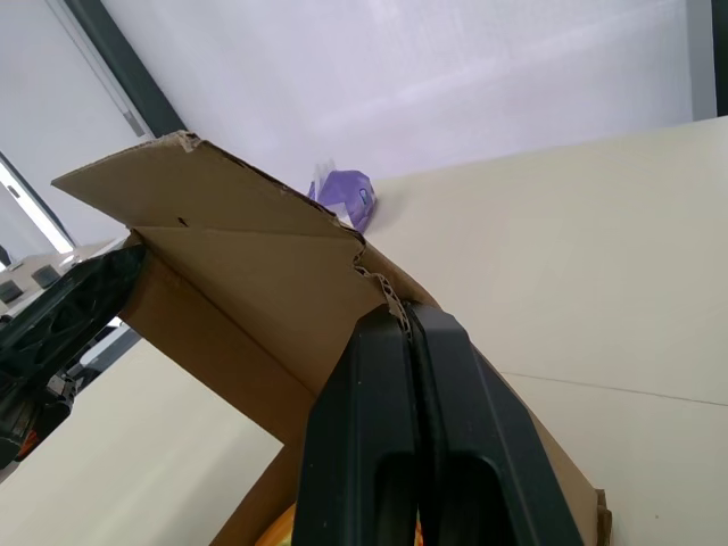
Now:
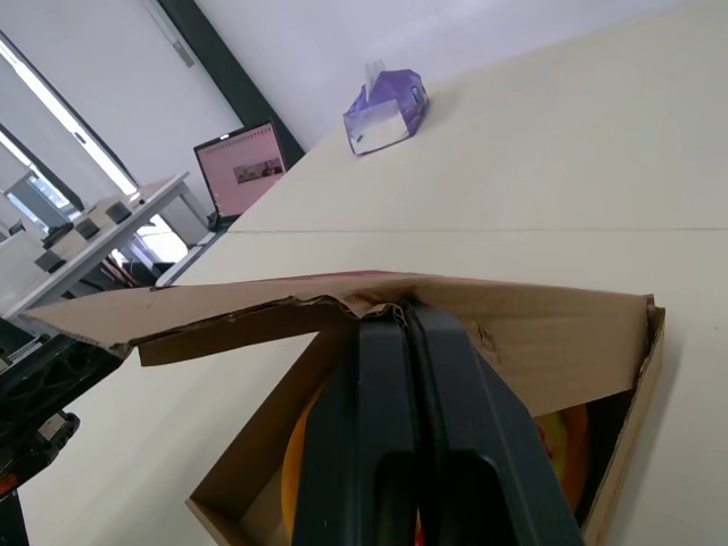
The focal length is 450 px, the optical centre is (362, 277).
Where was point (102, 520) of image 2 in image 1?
out of view
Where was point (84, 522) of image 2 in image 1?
out of view
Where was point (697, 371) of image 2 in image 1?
out of view
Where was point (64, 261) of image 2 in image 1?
out of view
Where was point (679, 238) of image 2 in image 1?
[608, 396]
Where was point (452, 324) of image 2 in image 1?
on the gripper
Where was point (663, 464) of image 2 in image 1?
out of view
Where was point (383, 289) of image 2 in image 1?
on the gripper
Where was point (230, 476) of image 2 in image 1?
out of view
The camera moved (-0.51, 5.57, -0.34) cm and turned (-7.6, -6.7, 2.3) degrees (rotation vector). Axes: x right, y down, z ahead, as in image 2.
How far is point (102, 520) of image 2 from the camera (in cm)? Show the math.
Same point in image 1: out of view, so can't triangulate
Estimated depth ≈ 36.9 cm
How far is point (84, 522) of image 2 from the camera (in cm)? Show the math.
Same point in image 1: out of view, so can't triangulate
Estimated depth ≈ 37.9 cm
